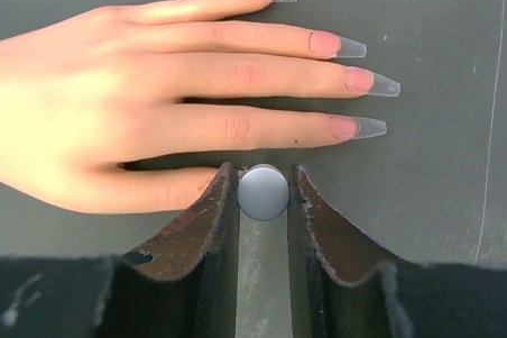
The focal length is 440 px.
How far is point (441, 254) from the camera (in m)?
0.166
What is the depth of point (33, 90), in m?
0.166
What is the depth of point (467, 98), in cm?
17.2
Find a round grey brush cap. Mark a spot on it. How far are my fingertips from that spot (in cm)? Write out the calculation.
Where the fingertips would meet: pixel (267, 173), depth ≈ 14.9 cm
Round grey brush cap: pixel (261, 185), depth ≈ 12.6 cm
Forward = object depth − fingertip depth = 12.6 − 14.9 = -2.3 cm
Right of the fingertips ≈ -0.1 cm
Down from the fingertips ≈ 0.1 cm
Distance = √(forward² + right² + down²) = √((-2.3)² + (-0.1)² + 0.1²) = 2.3 cm
